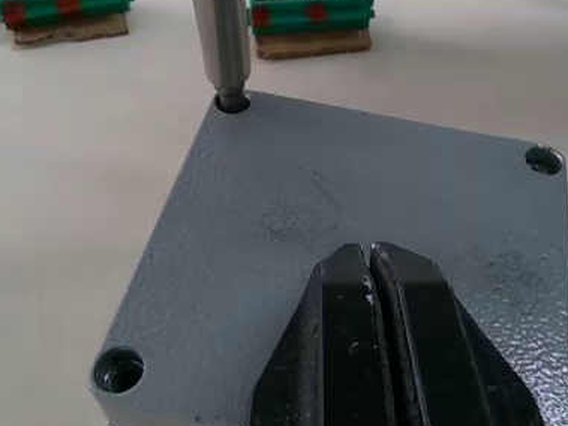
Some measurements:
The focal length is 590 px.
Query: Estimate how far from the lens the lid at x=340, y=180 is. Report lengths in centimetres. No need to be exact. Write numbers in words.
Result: twelve centimetres
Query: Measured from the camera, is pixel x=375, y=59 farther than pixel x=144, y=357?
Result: yes
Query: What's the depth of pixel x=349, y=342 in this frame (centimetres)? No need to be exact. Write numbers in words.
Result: seven centimetres
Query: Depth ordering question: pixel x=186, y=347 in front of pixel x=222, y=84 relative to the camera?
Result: yes
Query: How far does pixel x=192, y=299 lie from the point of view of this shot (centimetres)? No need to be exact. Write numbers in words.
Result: ten centimetres
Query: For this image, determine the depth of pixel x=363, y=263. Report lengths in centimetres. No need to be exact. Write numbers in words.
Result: ten centimetres
